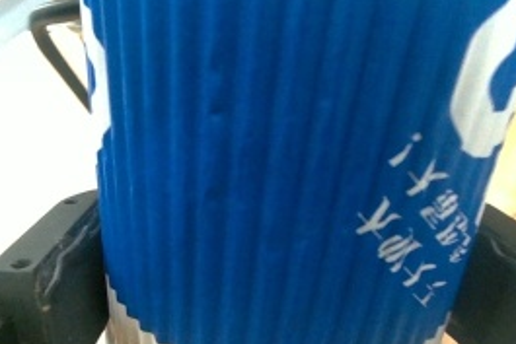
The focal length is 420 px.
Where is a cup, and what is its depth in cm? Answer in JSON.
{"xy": [279, 205], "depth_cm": 5.8}
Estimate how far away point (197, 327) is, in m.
0.07
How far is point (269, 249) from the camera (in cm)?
6.0
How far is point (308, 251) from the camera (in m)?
0.06
